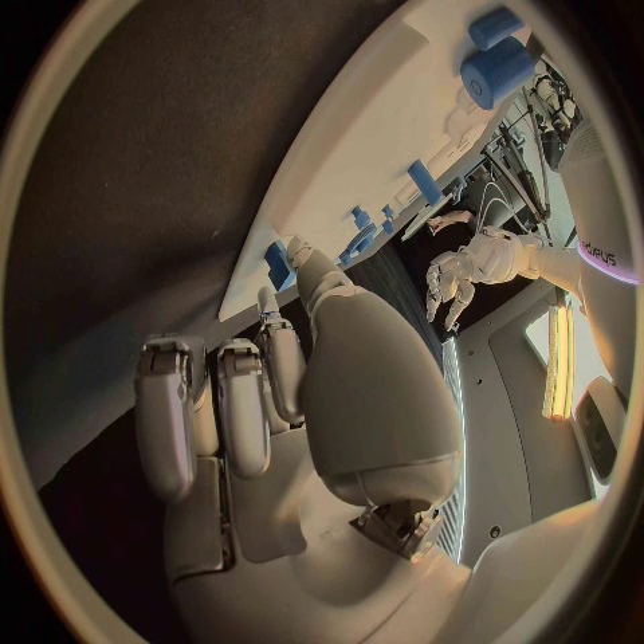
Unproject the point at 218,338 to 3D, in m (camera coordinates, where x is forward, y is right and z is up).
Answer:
(0.225, -0.136, -0.018)

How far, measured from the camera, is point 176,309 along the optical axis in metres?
0.11

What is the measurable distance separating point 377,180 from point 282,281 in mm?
104

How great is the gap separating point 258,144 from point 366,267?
1486 millimetres

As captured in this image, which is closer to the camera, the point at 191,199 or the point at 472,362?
the point at 191,199

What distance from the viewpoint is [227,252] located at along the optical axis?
0.11 metres

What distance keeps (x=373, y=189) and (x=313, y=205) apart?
2.94 inches

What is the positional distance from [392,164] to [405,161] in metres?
0.02

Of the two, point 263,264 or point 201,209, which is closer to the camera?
point 201,209

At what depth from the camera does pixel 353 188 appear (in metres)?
0.12

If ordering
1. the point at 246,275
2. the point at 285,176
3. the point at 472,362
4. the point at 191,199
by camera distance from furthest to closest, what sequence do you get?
the point at 472,362 > the point at 246,275 > the point at 285,176 > the point at 191,199

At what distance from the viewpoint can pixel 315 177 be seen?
8.1 cm

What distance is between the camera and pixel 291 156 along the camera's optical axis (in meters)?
0.07

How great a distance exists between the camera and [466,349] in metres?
2.17

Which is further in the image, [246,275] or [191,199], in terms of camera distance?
[246,275]

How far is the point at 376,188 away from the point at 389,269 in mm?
2076

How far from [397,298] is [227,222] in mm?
1949

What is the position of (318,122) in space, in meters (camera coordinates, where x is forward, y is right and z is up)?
(0.063, 0.001, 0.073)

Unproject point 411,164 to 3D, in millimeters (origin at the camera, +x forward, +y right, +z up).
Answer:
(132, 88, 119)

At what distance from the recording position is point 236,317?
215 mm

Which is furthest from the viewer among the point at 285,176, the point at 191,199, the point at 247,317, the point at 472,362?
the point at 472,362

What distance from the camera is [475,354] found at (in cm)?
193.9

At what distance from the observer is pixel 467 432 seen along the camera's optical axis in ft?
4.37
